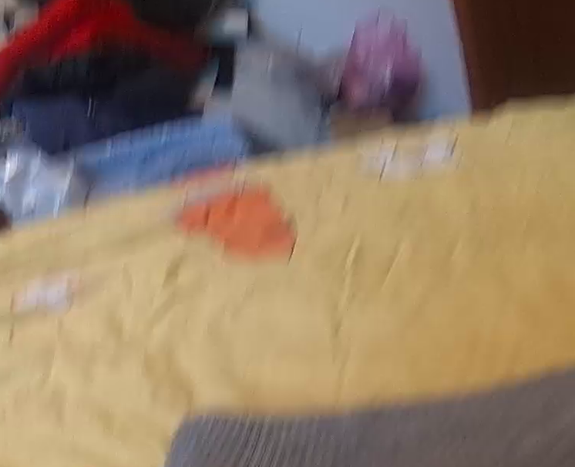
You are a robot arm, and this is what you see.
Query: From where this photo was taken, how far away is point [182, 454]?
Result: 0.220 m
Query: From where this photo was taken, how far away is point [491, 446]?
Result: 0.205 m
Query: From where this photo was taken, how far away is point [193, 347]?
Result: 0.316 m
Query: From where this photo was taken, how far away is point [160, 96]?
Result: 1.542 m
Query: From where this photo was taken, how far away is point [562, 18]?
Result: 2.095 m
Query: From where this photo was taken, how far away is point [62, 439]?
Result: 0.252 m
